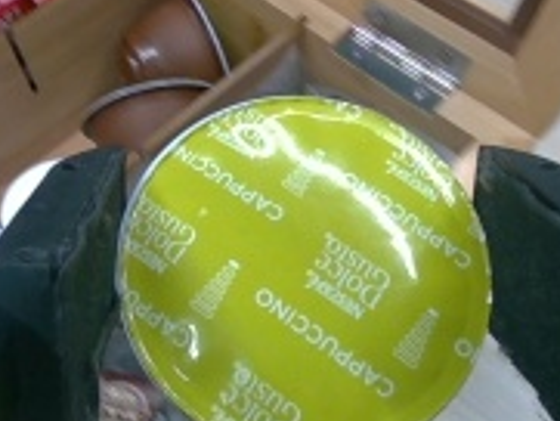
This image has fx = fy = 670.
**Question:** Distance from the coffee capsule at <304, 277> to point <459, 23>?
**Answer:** About 13.4 centimeters

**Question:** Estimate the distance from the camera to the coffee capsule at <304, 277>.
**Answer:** About 8.6 centimeters

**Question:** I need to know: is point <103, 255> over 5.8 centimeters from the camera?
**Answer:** Yes

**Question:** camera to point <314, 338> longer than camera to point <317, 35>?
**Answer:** No

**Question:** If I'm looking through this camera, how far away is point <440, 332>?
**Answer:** About 8.7 centimeters

